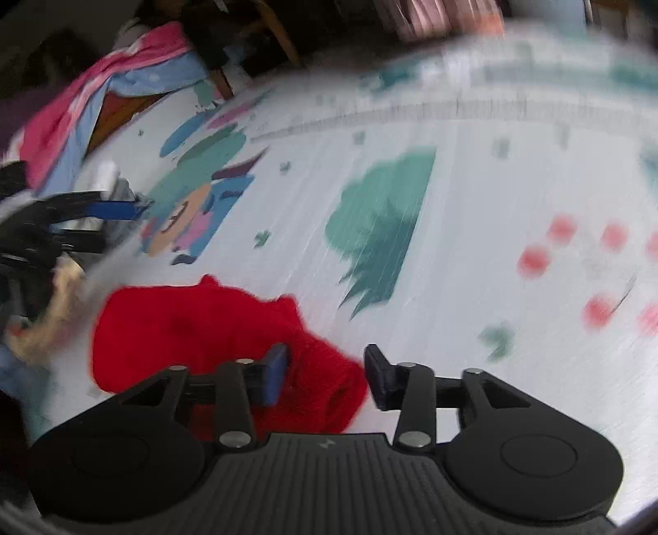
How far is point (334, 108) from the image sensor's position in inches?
20.52

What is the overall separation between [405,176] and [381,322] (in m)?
0.177

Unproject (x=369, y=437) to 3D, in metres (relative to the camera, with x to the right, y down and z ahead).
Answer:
(0.009, 0.033, 0.057)

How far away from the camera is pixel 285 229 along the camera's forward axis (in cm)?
33.6

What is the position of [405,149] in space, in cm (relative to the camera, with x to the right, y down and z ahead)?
(9.8, -16.1, 34.7)

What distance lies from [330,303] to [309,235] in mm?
92

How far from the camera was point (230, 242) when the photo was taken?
14.46 inches

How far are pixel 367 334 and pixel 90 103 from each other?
1.033 metres

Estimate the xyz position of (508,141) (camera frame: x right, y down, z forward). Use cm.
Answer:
(21.4, -16.1, 28.7)

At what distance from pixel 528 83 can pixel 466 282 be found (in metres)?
0.437

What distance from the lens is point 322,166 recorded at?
0.393 m

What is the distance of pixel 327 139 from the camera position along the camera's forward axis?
1.451 feet

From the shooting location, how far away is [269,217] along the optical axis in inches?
14.32

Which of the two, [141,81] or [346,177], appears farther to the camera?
[141,81]

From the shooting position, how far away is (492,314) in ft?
0.620

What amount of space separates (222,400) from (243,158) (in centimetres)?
54.7

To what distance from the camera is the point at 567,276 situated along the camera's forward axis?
0.577 feet

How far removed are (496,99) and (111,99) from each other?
1054 millimetres

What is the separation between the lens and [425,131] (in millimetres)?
358

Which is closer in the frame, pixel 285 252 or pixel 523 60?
pixel 285 252

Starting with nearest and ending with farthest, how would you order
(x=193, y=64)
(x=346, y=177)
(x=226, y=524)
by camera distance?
(x=226, y=524) → (x=346, y=177) → (x=193, y=64)

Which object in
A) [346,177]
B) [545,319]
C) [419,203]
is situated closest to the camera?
[545,319]

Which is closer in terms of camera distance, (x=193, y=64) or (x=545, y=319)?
(x=545, y=319)
